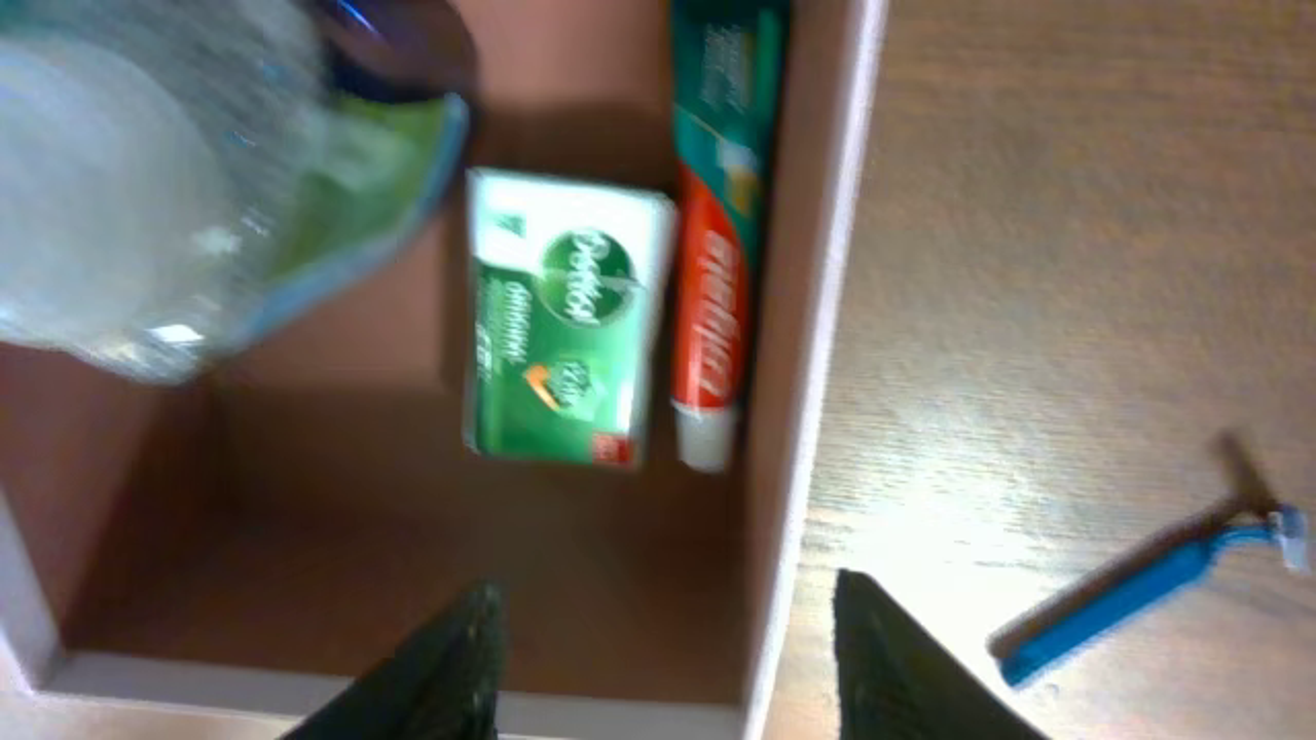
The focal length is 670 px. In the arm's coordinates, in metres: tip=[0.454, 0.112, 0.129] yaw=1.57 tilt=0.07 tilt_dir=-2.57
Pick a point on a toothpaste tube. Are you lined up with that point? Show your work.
Toothpaste tube: at (728, 31)
Where the gripper would land: (669, 332)
Error right in the image: about 0.015 m
Error up in the image: about 0.087 m
Image right, in the arm's axes = (cos(yaw), sin(yaw)) = (cos(1.57), sin(1.57)) = (0.001, 1.000)
Image up, in the arm's axes = (-sin(yaw), cos(yaw)) = (-1.000, 0.001)
Move = error right * image right + error up * image up = 0.015 * (0.001, 1.000) + 0.087 * (-1.000, 0.001) = (-0.087, 0.015) m
New position = tip + move = (0.454, 0.112) + (-0.087, 0.015) = (0.367, 0.127) m
Length of the move = sqrt((-0.087)^2 + 0.015^2) = 0.088 m
Lined up (within 0.02 m)? 0.088 >= 0.02, so no
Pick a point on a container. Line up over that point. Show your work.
Container: at (258, 512)
Where the gripper would land: (669, 332)
Error right in the image: about -0.155 m
Error up in the image: about -0.076 m
Image right, in the arm's axes = (cos(yaw), sin(yaw)) = (cos(1.57), sin(1.57)) = (0.001, 1.000)
Image up, in the arm's axes = (-sin(yaw), cos(yaw)) = (-1.000, 0.001)
Move = error right * image right + error up * image up = -0.155 * (0.001, 1.000) + (-0.076) * (-1.000, 0.001) = (0.076, -0.155) m
New position = tip + move = (0.454, 0.112) + (0.076, -0.155) = (0.530, -0.043) m
Length of the move = sqrt(0.076^2 + (-0.155)^2) = 0.173 m
Lined up already (within 0.02 m)? 0.173 >= 0.02, so no
